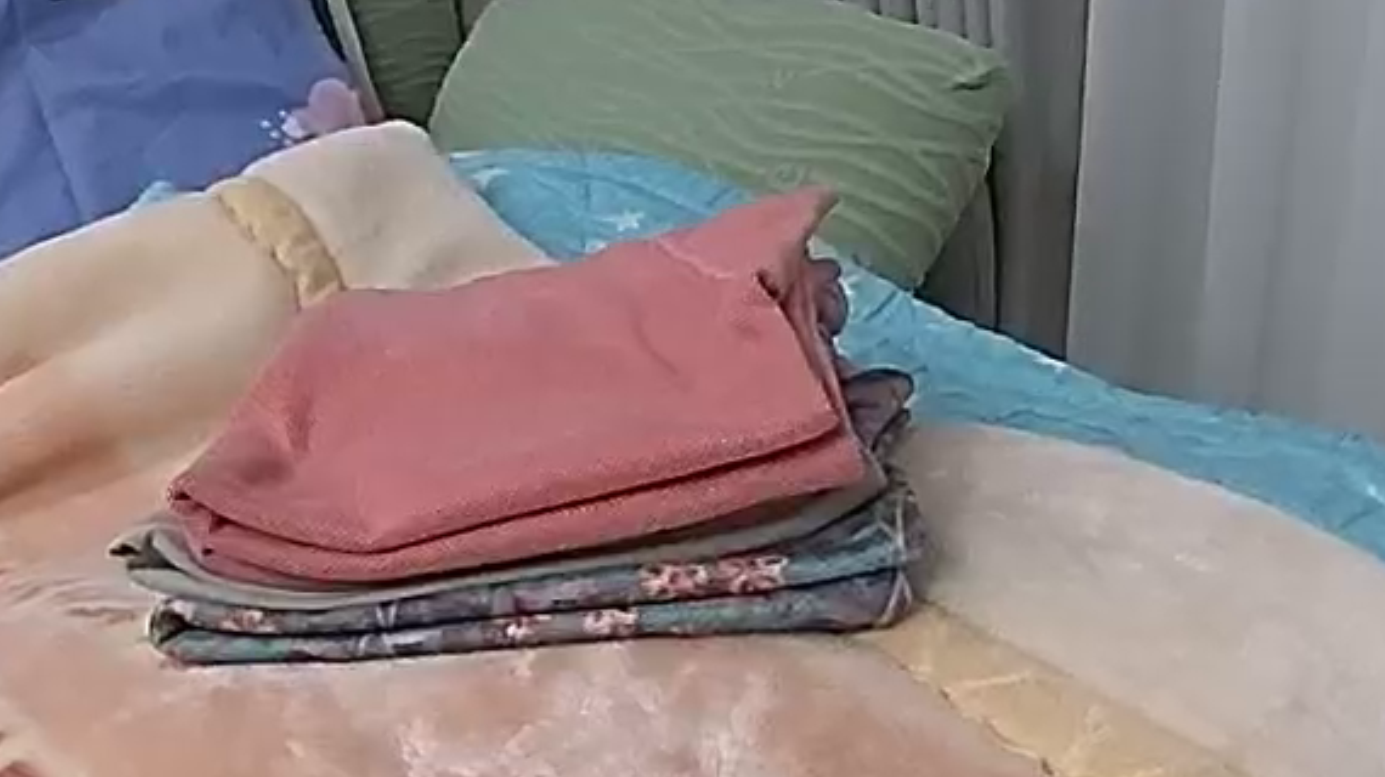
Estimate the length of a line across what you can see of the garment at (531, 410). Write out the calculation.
True span ≈ 18.7 cm
Edge pixels: (169, 492), (830, 344)
Apparent span = sqrt((830 - 169)^2 + (492 - 344)^2) = 677 px
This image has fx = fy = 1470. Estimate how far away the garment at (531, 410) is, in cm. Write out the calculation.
Depth = focal length * true span / apparent span = 1470 * 18.7 / 677 = 40.6 cm
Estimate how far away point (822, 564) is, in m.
0.379
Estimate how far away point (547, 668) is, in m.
0.360
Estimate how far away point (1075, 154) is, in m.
1.027
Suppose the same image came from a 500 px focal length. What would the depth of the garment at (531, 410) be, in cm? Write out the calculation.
Depth = focal length * true span / apparent span = 500 * 18.7 / 677 = 13.8 cm
